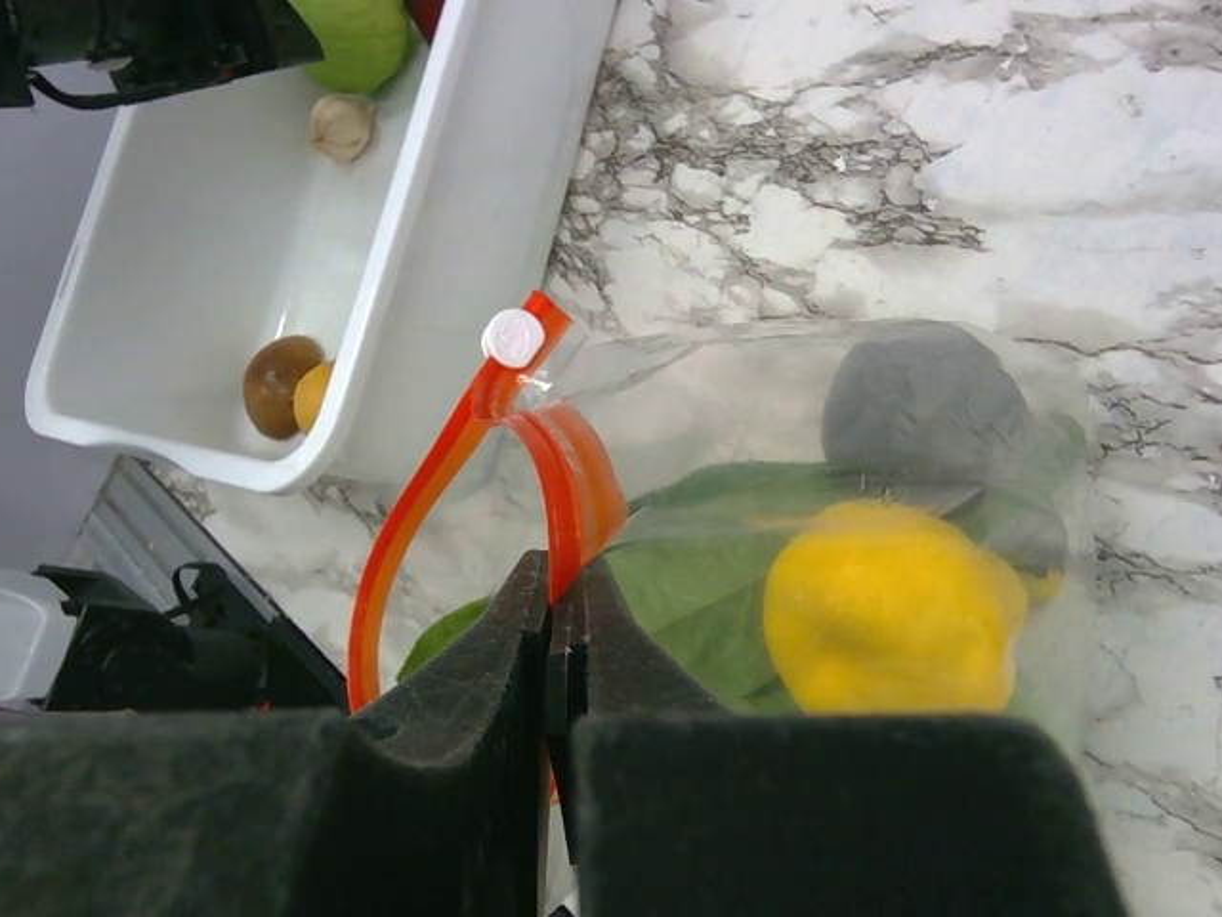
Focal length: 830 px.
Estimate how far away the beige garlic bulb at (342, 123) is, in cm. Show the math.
True size ≈ 4.4 cm
Edges: (339, 159), (345, 98)
Size in the image = √((345 − 339)² + (159 − 98)²) = 61 px
Depth = focal length × true size / size in the image = 830 × 4.4 / 61 = 59.9 cm
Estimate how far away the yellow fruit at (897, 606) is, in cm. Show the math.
True size ≈ 8.2 cm
Edges: (764, 606), (1028, 606)
Size in the image = 1028 − 764 = 264 px
Depth = focal length × true size / size in the image = 830 × 8.2 / 264 = 25.8 cm
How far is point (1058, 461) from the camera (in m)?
0.32
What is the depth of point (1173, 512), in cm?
31.7
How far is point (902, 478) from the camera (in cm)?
29.6
